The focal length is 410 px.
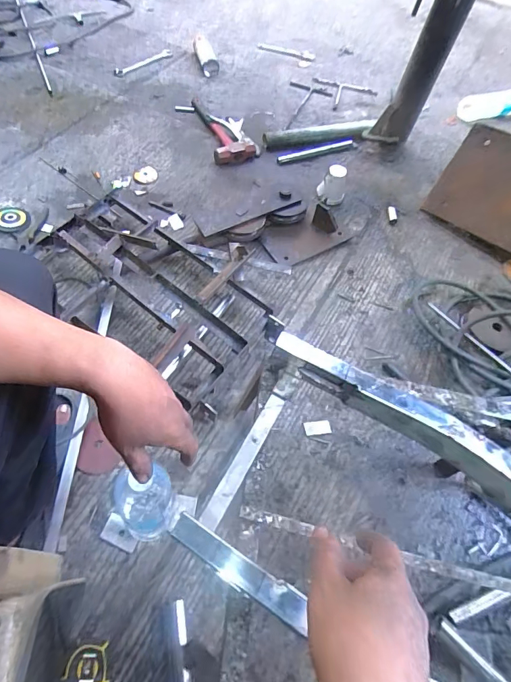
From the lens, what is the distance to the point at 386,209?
1.210 metres

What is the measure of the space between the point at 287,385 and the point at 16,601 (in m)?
0.386

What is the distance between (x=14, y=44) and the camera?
4.596ft

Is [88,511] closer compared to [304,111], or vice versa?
[88,511]

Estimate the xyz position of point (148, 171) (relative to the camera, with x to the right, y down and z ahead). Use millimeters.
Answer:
(-327, -523, 1177)

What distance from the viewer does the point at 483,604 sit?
0.756m

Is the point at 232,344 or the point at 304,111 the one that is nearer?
the point at 232,344

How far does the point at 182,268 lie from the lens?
101.3 centimetres

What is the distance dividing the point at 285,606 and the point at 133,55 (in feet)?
6.140

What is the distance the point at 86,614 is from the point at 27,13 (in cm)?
230.6

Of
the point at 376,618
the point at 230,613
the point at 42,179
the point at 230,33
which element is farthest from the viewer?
the point at 230,33

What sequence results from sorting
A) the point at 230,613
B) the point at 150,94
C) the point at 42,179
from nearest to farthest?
the point at 230,613 → the point at 42,179 → the point at 150,94

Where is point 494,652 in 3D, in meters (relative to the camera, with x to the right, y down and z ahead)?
(0.351, 0.457, 0.751)

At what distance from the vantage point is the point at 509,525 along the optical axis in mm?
841

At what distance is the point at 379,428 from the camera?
892 millimetres

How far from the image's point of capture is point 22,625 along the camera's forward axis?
450 mm

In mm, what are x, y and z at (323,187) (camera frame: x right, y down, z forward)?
(196, -458, 1193)

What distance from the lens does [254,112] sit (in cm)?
136.9

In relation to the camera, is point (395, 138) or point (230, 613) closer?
point (230, 613)

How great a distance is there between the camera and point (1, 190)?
3.465ft

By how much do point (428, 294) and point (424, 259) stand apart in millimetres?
133

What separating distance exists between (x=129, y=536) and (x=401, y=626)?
0.551 metres

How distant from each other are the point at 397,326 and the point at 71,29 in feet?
6.189
